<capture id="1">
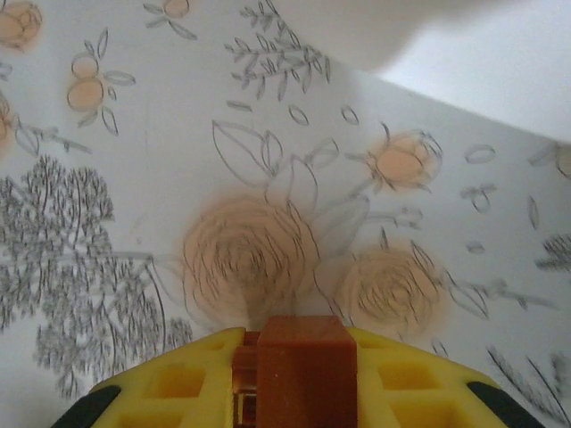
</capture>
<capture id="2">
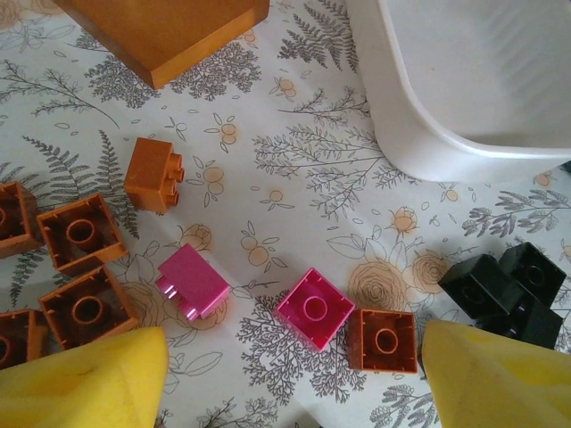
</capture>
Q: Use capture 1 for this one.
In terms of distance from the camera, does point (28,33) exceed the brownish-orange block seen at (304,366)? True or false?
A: true
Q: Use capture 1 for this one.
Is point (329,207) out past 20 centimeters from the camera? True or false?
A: false
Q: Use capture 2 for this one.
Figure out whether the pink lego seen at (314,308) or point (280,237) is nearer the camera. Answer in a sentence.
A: In the depth comparison of point (280,237) and the pink lego seen at (314,308), the closer one is the pink lego seen at (314,308).
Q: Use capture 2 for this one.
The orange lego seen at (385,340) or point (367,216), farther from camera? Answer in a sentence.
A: Of the orange lego seen at (385,340) and point (367,216), the one farther from the camera is point (367,216).
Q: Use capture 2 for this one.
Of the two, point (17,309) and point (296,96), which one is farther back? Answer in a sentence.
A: Ranking point (17,309) and point (296,96) by depth, the farther comes out as point (296,96).
